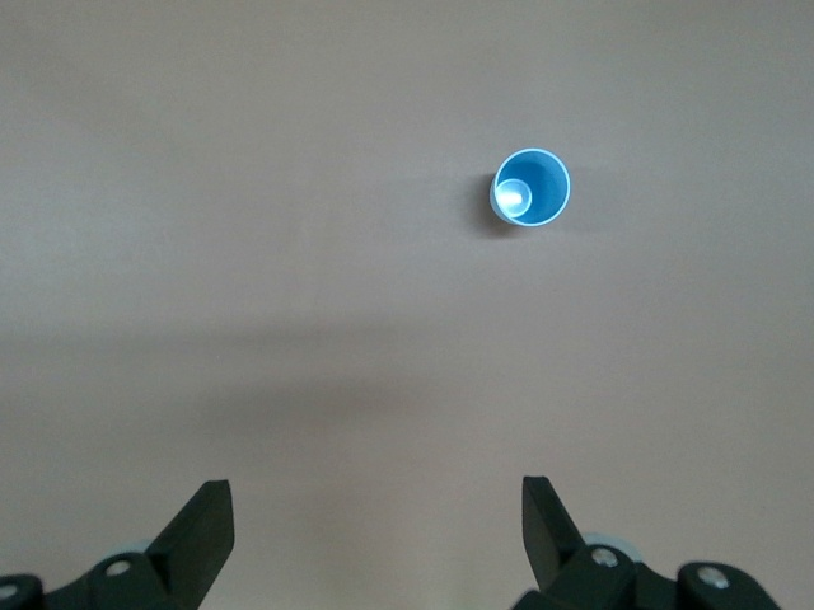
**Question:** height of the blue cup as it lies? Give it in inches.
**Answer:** 2.7

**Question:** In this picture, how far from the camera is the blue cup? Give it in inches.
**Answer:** 23.6

